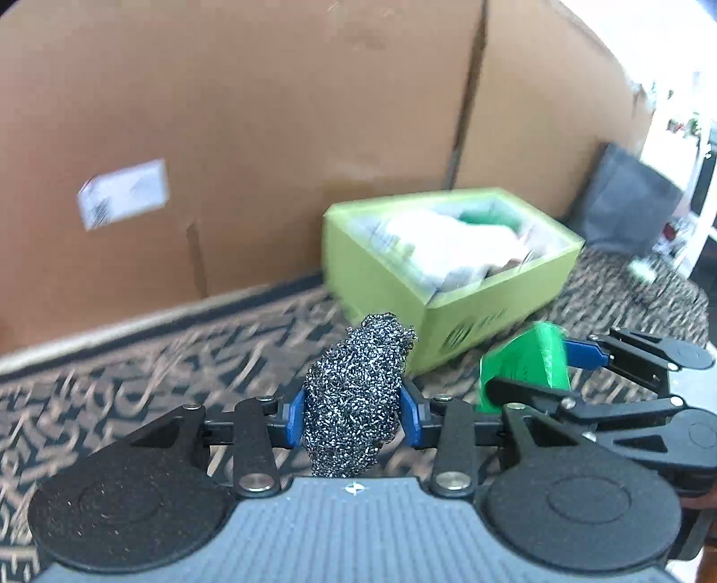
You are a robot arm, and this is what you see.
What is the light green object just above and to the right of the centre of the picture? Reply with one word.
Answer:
Box
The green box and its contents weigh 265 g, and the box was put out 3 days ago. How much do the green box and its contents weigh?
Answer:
265 g
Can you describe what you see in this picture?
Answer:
My gripper is holding a grey metallic scourer above a dark patterned surface, with a light green open box, a second gripper holding something green, and brown cardboard behind.
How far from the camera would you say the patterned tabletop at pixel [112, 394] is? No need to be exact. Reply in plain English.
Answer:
I'd say 22 centimeters.
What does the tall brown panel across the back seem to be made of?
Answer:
It seems to be made of cardboard.
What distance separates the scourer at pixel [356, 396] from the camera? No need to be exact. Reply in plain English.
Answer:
Maybe 12 centimeters.
